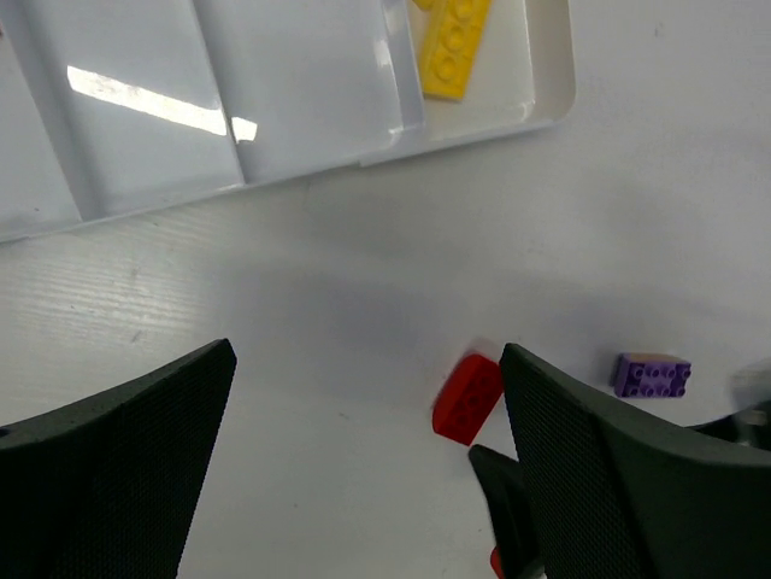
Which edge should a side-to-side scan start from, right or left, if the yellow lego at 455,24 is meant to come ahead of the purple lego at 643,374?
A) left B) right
A) left
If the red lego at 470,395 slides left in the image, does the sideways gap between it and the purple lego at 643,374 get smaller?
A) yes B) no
B) no
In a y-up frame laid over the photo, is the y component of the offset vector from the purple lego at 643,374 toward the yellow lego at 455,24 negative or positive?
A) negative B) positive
B) positive
